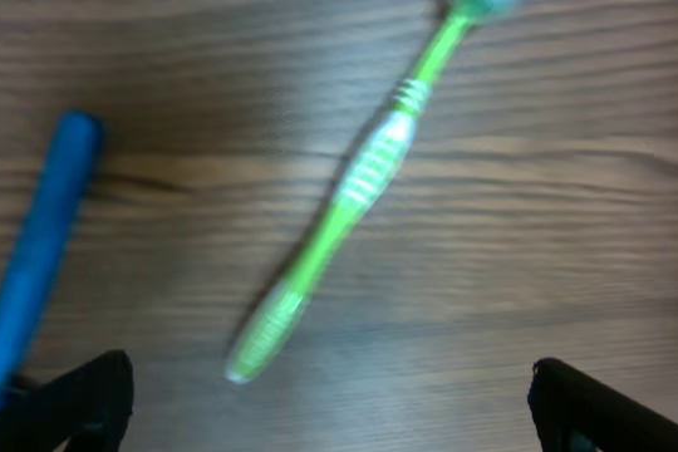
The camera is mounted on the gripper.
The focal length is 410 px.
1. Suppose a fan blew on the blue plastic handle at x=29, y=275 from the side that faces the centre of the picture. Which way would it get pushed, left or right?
left
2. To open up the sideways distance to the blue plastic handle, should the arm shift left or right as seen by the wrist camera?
right
